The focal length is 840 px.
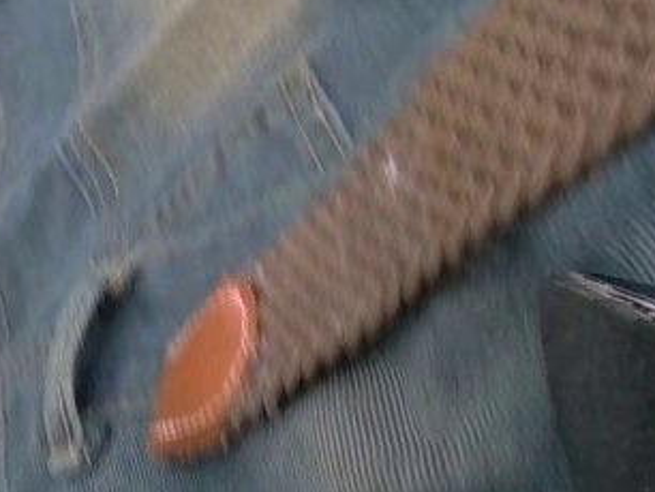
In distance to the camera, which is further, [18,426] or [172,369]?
[18,426]

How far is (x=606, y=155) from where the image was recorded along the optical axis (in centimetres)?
11.0

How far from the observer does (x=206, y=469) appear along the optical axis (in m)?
0.156

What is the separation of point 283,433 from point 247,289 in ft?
0.100

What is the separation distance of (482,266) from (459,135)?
0.066 feet

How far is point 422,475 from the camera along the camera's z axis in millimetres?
117

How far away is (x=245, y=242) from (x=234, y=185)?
2.1 cm

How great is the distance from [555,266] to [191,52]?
0.162m

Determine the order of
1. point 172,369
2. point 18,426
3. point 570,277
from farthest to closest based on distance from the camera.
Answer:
point 18,426 → point 172,369 → point 570,277

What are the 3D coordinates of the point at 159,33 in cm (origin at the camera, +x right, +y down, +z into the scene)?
(-5.4, -6.8, 26.6)

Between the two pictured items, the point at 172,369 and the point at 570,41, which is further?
the point at 172,369

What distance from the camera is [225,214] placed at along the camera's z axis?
0.639ft

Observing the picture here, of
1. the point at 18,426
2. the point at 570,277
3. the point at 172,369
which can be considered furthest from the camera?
the point at 18,426

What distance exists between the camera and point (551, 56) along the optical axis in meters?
0.116

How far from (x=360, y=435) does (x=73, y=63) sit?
0.240 metres

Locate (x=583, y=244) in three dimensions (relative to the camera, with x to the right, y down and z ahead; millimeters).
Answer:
(32, 0, 111)

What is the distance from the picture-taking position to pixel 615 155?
0.110m

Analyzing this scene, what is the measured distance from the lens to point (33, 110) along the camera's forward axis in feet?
1.096

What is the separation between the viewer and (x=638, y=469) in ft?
0.268

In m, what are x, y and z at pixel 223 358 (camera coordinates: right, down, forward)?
(-0.019, 0.020, 0.149)

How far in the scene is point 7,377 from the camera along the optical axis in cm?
25.4

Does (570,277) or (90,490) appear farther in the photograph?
(90,490)
